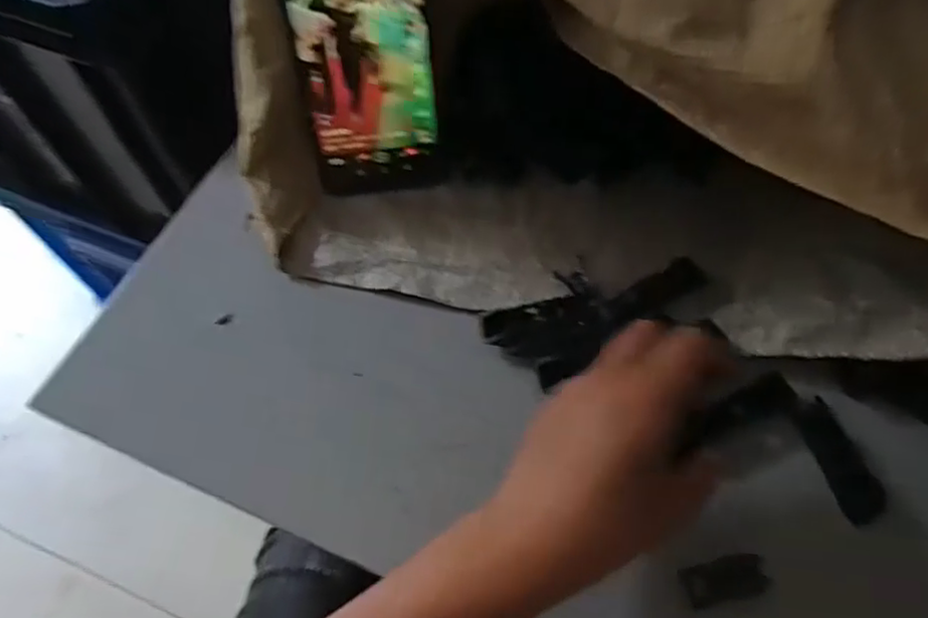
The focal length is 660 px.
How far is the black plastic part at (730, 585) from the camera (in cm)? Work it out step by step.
Edges: (681, 589), (765, 572)
Actual size: about 4.1 cm
Apparent size = sqrt((765 - 681)^2 + (589 - 572)^2) = 86 px
Distance = focal length * actual size / apparent size = 660 * 4.1 / 86 = 31.5 cm
